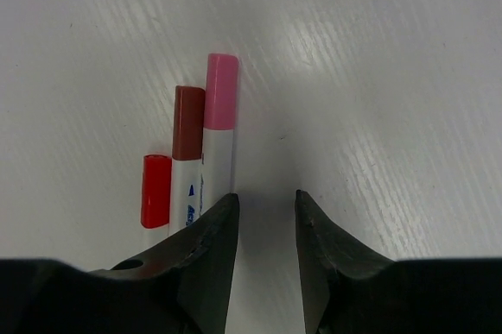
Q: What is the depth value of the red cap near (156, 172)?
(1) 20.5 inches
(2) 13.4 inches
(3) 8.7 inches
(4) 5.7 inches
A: 4
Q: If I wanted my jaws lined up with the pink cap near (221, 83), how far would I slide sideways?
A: 0.7 inches left.
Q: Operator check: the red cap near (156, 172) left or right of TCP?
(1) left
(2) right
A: 1
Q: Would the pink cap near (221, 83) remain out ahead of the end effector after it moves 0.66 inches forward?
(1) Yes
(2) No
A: 1
